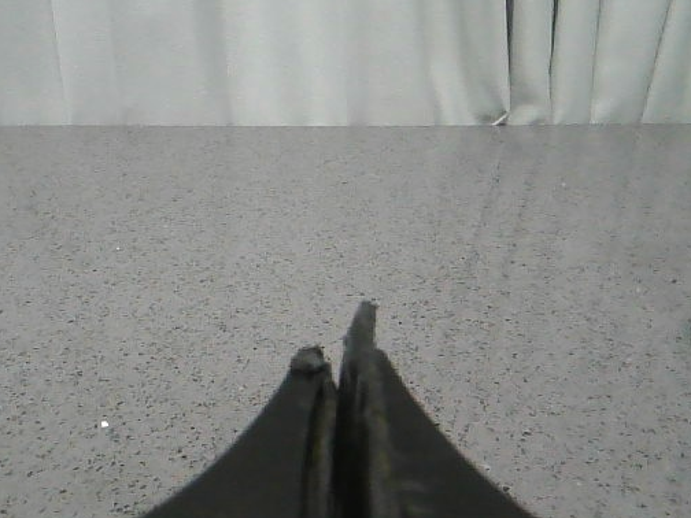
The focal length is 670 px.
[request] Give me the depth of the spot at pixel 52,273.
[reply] 48.8 centimeters or so.
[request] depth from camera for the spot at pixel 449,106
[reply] The depth is 82.8 centimeters.
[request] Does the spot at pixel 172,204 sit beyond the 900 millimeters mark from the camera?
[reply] no
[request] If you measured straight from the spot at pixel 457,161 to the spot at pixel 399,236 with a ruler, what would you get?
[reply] Somewhere around 20.4 centimeters.
